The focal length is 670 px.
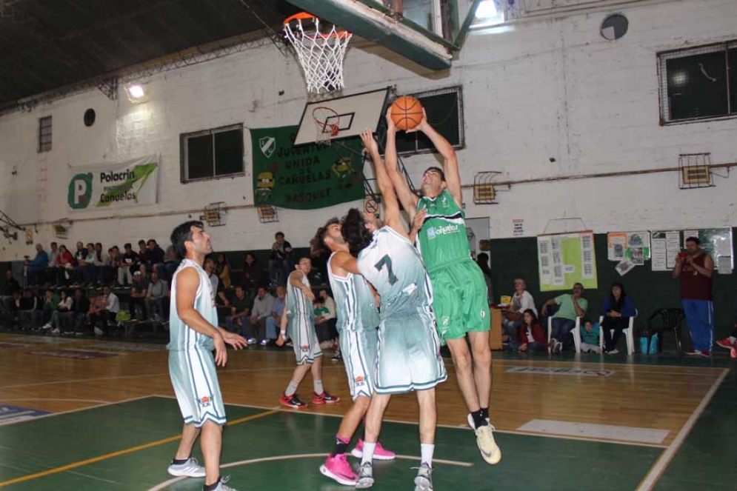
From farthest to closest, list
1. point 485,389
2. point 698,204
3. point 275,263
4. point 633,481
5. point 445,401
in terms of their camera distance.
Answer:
point 275,263 → point 698,204 → point 445,401 → point 485,389 → point 633,481

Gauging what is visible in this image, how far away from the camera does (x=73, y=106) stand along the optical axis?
874 inches

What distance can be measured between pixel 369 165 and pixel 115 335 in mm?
8579

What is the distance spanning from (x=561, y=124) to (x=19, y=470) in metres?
11.7

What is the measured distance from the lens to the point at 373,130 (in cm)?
1424

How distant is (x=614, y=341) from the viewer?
12312 mm

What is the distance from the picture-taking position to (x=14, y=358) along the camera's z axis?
13641 mm

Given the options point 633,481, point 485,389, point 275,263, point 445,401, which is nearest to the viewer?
point 633,481

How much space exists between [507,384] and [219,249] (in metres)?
11.6

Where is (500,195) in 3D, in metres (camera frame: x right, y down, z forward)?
(2.88, -1.10, 14.56)

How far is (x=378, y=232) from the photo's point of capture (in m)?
4.57

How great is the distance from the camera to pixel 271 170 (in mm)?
17516

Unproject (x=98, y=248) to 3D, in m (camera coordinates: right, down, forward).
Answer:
(-8.17, 0.09, 20.19)

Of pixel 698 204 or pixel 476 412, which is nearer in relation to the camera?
pixel 476 412

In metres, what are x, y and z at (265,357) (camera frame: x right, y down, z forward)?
(-2.02, 2.19, 13.10)

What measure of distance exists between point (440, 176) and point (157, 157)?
16.3m

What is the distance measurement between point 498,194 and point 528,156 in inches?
40.1

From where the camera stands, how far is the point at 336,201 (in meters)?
16.3

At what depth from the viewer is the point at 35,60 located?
20938 millimetres

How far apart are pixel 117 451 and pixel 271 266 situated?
10282 mm

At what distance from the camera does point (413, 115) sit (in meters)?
5.91

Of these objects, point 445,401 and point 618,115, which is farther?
point 618,115
